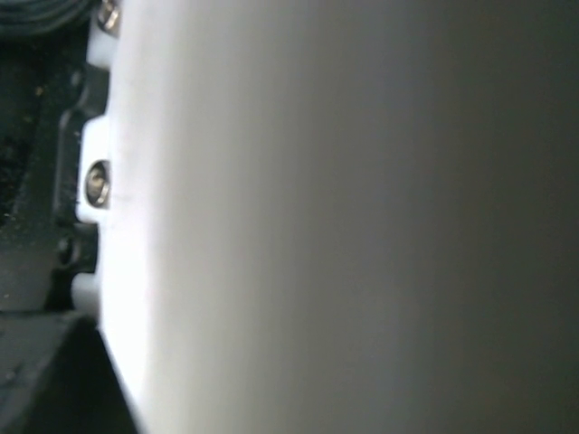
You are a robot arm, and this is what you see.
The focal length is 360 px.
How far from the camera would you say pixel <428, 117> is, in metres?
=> About 0.035 metres
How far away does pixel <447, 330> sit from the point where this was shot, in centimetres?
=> About 3.6 centimetres
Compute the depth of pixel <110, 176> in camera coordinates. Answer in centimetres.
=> About 4.2 centimetres
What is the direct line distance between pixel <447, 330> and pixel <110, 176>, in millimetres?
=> About 41 millimetres
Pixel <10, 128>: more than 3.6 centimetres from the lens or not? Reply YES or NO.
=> YES
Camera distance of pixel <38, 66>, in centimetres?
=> About 4.8 centimetres
